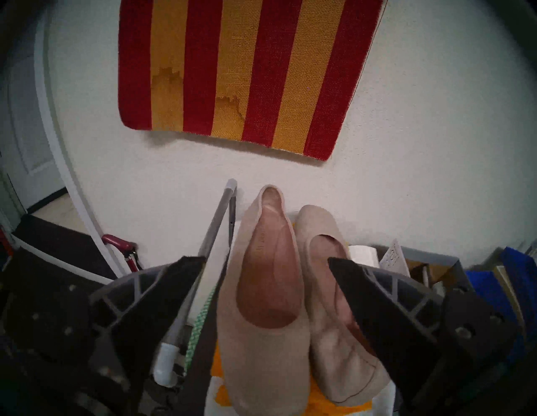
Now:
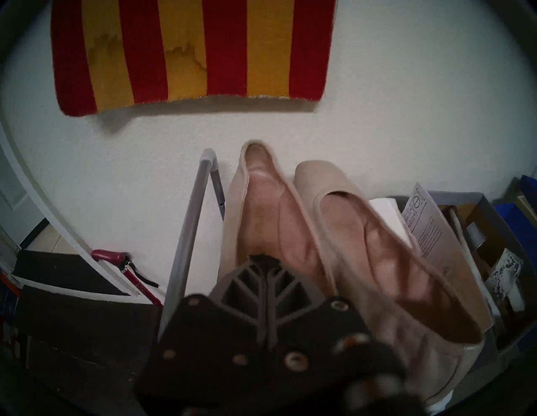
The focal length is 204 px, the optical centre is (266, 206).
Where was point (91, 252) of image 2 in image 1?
[102, 236]
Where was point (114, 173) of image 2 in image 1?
[147, 176]
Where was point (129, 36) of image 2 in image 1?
[189, 76]
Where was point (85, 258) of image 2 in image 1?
[95, 239]
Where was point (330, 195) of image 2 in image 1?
[320, 236]
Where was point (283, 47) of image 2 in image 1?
[306, 116]
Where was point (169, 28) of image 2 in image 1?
[223, 80]
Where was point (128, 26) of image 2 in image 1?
[189, 67]
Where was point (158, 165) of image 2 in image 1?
[186, 179]
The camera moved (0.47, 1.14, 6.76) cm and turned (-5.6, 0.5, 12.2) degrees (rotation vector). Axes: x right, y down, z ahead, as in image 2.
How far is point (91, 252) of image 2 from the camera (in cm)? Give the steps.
Same point in image 1: (102, 236)
Lens distortion: too large to triangulate
Estimated depth: about 48.4 cm
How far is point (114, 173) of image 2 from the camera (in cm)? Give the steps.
Same point in image 1: (147, 176)
Lens distortion: too large to triangulate
Estimated depth: about 33.1 cm
